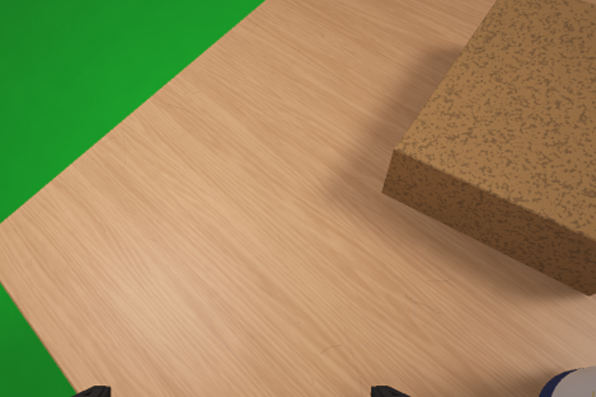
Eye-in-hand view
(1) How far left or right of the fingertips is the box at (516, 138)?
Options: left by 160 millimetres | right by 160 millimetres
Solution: right by 160 millimetres
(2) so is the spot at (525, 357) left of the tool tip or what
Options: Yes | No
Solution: No
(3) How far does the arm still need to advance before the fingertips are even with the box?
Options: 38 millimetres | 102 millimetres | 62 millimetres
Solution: 102 millimetres
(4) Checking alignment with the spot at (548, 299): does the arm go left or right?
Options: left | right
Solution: right
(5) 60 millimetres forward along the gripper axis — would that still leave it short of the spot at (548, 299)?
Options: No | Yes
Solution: Yes
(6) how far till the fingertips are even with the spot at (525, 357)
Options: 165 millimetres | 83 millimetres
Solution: 83 millimetres
